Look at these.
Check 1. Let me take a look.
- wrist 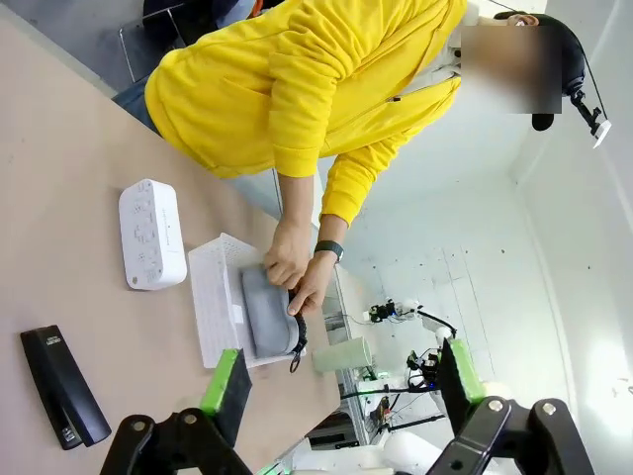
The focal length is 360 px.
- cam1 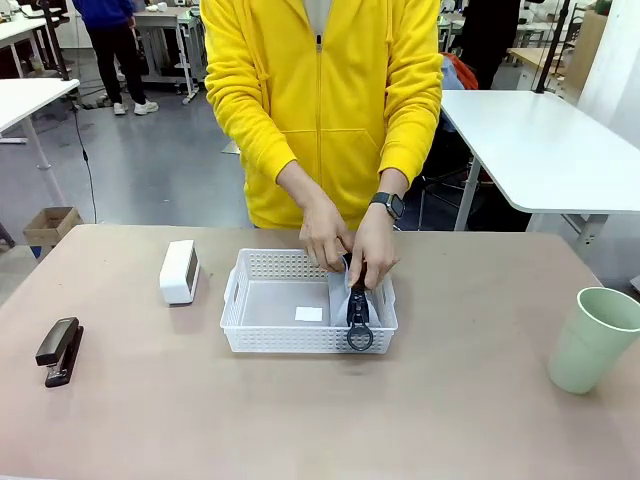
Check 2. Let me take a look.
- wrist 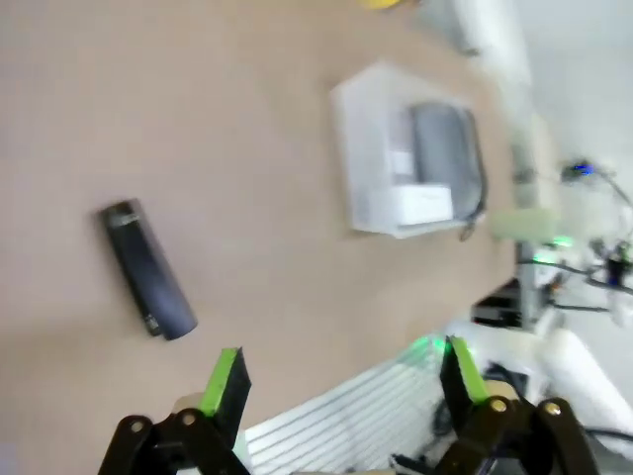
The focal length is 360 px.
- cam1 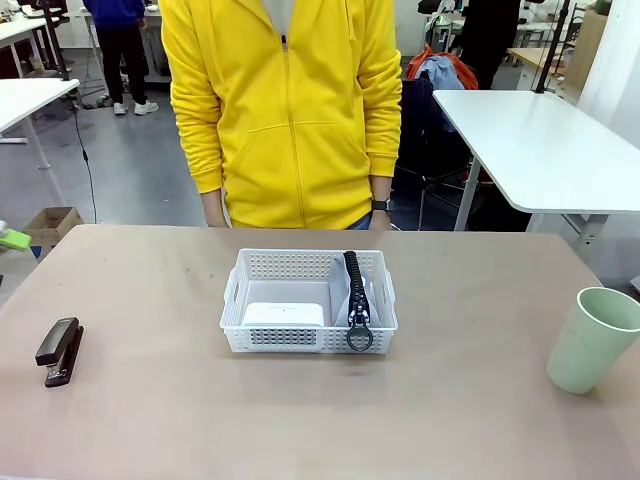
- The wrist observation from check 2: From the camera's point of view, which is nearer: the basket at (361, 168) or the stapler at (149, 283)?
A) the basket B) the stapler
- B
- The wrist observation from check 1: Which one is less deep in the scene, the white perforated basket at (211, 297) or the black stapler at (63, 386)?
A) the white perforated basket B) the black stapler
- B
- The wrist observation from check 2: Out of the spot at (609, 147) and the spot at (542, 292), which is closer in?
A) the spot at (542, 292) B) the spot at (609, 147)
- A
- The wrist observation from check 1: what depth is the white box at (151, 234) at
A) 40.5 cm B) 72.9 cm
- A
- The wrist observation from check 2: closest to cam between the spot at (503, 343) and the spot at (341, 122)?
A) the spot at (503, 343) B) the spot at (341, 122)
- B
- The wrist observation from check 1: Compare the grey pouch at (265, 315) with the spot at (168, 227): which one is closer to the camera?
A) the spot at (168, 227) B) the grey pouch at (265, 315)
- A
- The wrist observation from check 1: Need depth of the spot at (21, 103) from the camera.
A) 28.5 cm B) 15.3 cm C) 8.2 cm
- A
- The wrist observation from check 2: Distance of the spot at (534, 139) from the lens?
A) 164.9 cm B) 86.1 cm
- A
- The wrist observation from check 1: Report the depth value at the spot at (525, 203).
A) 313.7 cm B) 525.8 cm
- A
